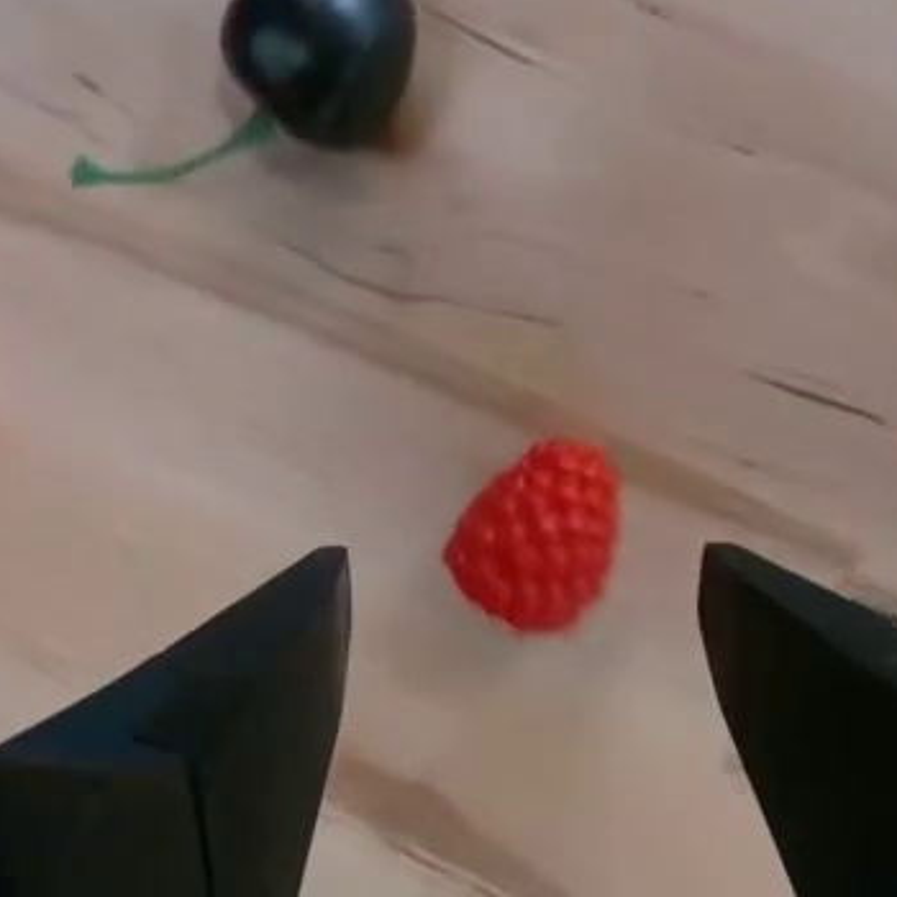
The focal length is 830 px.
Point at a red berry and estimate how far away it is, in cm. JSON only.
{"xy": [534, 536], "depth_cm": 11.8}
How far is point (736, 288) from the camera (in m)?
0.115
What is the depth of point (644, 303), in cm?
11.9
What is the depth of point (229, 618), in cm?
8.2
